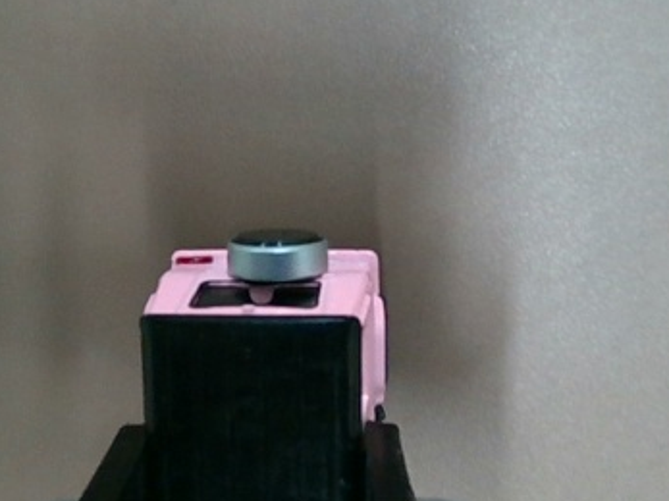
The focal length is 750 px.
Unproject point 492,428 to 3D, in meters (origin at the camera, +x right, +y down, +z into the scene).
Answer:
(0.038, 0.043, 0.187)

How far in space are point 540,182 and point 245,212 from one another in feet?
0.231

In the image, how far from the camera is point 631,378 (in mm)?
182

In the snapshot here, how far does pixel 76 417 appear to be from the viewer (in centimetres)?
19.6

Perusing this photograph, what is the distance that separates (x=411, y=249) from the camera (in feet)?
0.593

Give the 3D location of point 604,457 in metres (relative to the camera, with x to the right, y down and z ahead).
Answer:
(0.064, 0.049, 0.186)

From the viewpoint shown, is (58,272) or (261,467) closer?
(261,467)

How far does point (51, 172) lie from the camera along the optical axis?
0.599 feet

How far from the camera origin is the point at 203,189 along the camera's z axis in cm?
18.2

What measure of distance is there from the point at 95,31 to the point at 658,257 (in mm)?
143

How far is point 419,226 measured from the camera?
179mm

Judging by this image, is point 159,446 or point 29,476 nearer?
point 159,446

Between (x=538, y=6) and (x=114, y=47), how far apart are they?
0.100 meters

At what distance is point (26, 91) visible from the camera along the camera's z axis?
0.179 metres

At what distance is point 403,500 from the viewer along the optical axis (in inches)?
5.20

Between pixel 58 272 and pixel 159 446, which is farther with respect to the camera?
pixel 58 272

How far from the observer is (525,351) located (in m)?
0.183

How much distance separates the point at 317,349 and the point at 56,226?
0.089m

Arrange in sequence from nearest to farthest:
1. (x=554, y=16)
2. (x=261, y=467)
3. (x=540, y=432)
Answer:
(x=261, y=467) < (x=554, y=16) < (x=540, y=432)

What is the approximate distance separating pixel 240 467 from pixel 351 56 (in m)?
0.093

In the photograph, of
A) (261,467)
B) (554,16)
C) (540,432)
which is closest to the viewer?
(261,467)

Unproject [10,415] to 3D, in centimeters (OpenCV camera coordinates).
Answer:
(-8.5, 4.3, 19.7)

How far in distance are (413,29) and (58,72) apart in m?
0.086
